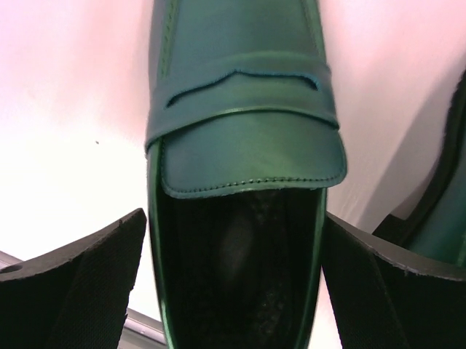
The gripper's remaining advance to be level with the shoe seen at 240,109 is 0.009 meters.
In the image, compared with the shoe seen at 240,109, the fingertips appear lower.
